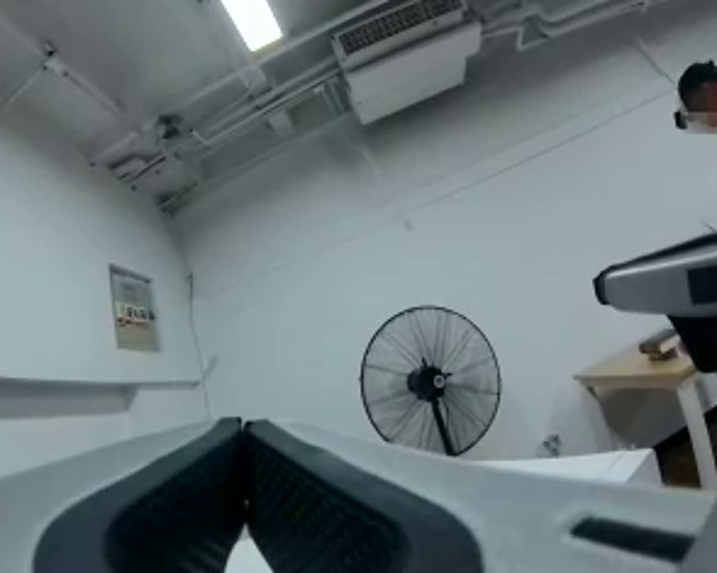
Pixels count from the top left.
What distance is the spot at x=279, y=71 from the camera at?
2.55 m
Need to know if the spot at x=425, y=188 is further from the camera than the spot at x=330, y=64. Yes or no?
Yes
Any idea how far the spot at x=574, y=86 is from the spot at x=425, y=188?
1.61 m
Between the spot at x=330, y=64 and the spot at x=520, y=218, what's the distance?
1.78 m
